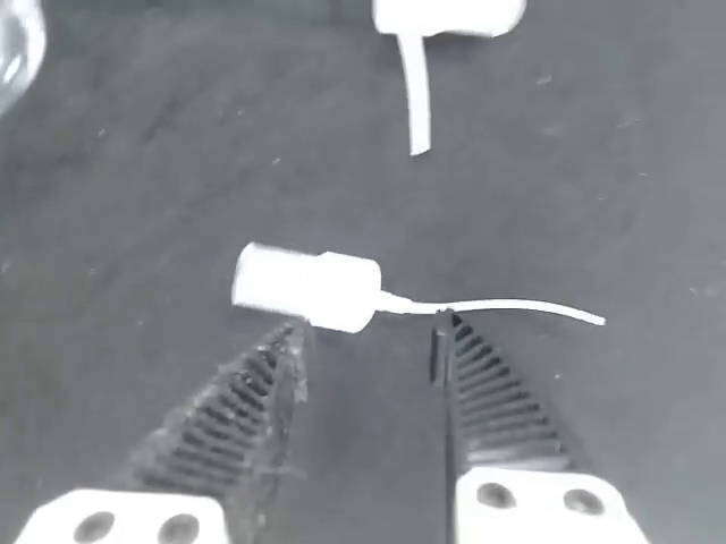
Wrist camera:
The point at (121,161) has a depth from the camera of 15.0 centimetres.
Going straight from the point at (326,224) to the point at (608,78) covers 13.0 centimetres.
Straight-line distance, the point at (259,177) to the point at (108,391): 8.1 centimetres.
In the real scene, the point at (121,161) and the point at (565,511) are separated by 14.1 centimetres, point to point.
